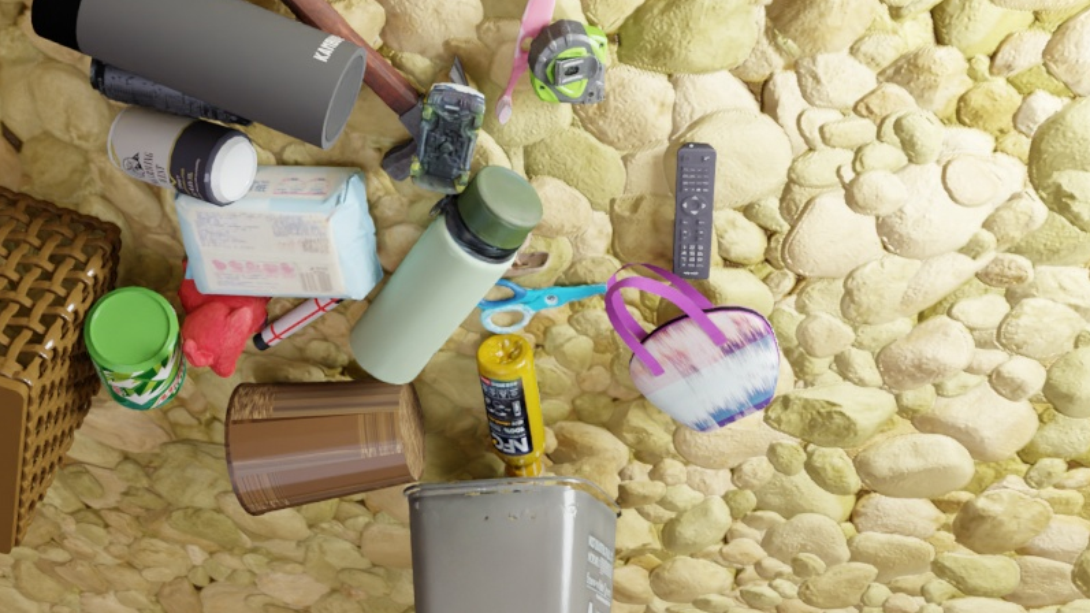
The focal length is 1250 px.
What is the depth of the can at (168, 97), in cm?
101.5
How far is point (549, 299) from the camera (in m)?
1.12
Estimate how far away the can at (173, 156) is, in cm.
104.2
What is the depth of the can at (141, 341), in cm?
118.4
